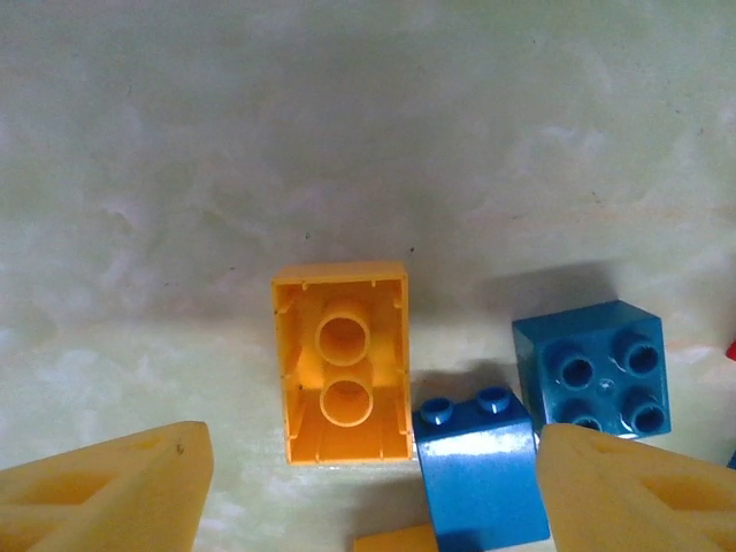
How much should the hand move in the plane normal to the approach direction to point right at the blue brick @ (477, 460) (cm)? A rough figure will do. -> Right 3 cm, down 3 cm
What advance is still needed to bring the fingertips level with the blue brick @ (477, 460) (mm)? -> 13 mm
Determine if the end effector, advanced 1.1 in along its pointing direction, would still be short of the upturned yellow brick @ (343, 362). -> No
